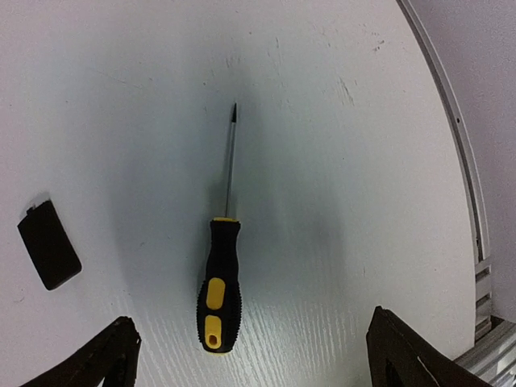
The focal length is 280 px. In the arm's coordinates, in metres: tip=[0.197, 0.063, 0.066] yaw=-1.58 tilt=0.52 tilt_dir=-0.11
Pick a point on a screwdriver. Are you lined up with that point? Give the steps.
Screwdriver: at (219, 300)
Going straight down, the gripper lands at: (243, 282)
Gap right in the picture ≈ -0.015 m
Gap up in the picture ≈ -0.003 m
Picture right, in the arm's axes = (cos(yaw), sin(yaw)) = (cos(-1.58), sin(-1.58)) = (-0.009, -1.000)
Picture up, in the arm's axes = (-sin(yaw), cos(yaw)) = (1.000, -0.009)
Move = gap right × picture right + gap up × picture up = -0.015 × (-0.009, -1.000) + (-0.003) × (1.000, -0.009) = (-0.003, 0.015) m
New position = tip + move = (0.197, 0.063) + (-0.003, 0.015) = (0.194, 0.078) m
Distance to move = √((-0.003)² + 0.015²) = 0.015 m
Lined up (within 0.02 m)? 0.015 < 0.02, so yes
